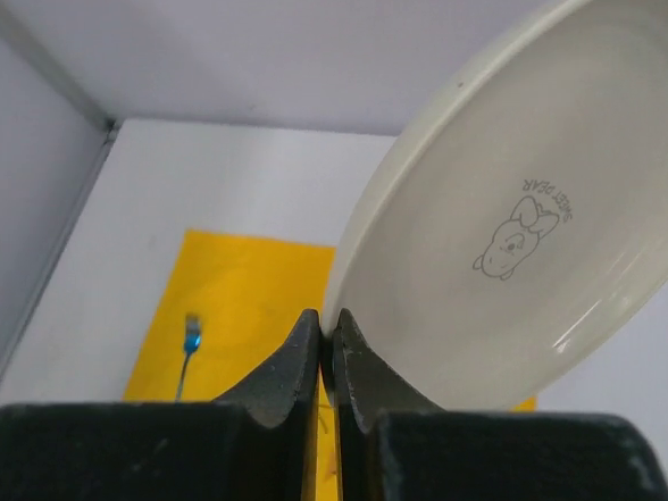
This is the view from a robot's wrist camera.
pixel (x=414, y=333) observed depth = 17.3 cm
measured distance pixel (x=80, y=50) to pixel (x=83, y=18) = 8.6 cm
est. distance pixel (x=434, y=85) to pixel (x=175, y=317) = 50.0 cm
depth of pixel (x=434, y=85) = 60.9 cm
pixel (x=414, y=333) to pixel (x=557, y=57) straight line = 10.5 cm
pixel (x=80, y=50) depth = 72.5 cm
